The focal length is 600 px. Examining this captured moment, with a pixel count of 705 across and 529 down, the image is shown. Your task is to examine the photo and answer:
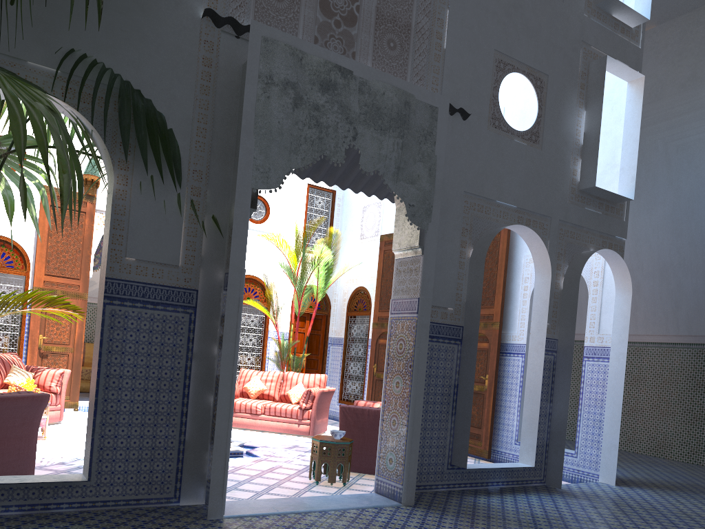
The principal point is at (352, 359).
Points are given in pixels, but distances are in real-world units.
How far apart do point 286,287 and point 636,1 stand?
5.15 metres

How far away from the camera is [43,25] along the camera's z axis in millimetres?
2656

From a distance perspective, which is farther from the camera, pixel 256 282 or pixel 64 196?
pixel 256 282

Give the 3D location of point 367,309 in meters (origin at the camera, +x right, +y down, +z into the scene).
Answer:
(0.21, -0.68, 8.19)

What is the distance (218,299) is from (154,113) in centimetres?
93

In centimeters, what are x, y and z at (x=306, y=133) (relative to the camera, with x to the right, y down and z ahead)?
(-24, -115, 305)

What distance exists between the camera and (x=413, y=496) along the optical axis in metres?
3.53

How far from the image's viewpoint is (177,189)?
300 cm

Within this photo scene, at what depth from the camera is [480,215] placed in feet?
13.4

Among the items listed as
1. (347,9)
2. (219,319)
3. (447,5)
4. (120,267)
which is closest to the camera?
(120,267)

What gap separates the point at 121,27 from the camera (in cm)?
282

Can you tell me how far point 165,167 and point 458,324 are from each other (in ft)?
6.78

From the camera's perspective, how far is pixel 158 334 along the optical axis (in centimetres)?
299

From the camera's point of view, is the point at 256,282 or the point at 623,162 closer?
the point at 623,162

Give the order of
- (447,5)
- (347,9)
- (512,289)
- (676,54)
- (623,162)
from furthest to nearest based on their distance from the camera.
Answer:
(676,54) → (512,289) → (623,162) → (447,5) → (347,9)

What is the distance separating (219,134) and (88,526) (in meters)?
2.00

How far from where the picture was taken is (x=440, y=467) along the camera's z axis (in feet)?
13.2

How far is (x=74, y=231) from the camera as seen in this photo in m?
6.89

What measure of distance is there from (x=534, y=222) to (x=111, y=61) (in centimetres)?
293

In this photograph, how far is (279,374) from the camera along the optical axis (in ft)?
23.9

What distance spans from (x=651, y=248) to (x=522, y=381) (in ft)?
9.39

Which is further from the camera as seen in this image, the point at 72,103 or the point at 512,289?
the point at 512,289

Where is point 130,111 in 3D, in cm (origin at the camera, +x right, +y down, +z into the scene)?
(-102, -114, 277)
